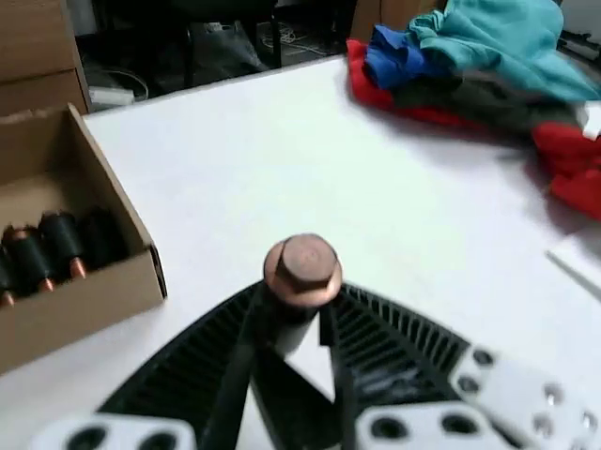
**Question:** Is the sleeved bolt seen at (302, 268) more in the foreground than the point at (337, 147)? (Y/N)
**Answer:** Y

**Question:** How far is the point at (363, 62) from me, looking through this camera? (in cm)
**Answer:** The depth is 45.1 centimetres.

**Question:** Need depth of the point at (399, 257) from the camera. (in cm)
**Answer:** Depth: 29.5 centimetres.

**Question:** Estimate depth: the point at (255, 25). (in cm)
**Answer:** Roughly 221.4 centimetres from the viewpoint.

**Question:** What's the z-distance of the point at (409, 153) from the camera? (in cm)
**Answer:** 38.8 centimetres.

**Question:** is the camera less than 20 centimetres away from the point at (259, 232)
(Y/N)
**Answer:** N

